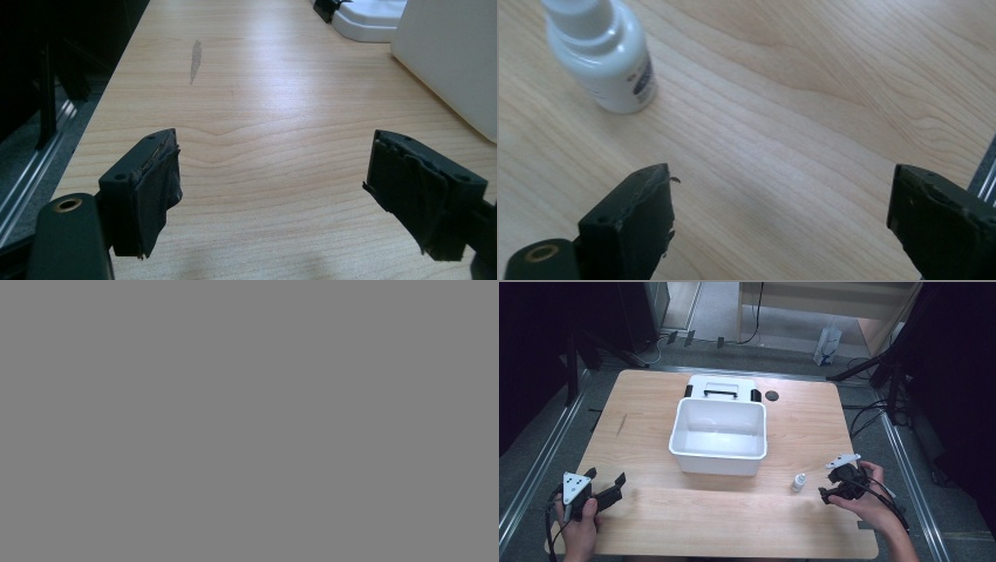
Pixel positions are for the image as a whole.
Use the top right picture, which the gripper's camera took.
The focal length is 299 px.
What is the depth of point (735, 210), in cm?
15.4
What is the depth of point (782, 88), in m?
0.17
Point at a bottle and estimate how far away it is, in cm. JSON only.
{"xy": [606, 58], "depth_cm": 9.6}
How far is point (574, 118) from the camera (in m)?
0.14
